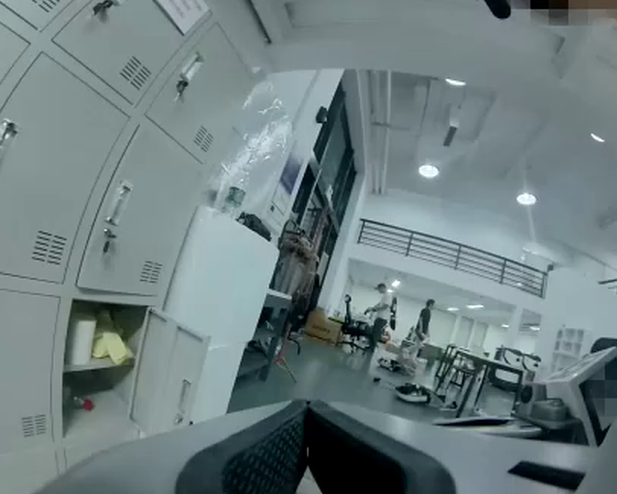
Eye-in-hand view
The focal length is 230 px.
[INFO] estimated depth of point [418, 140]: 4.88 metres
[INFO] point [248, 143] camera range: 0.95 metres
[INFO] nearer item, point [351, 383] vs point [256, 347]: point [256, 347]
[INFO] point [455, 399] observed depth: 2.59 metres
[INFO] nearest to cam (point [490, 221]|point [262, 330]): point [262, 330]
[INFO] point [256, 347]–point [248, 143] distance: 1.71 metres
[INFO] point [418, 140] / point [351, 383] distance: 5.18 metres
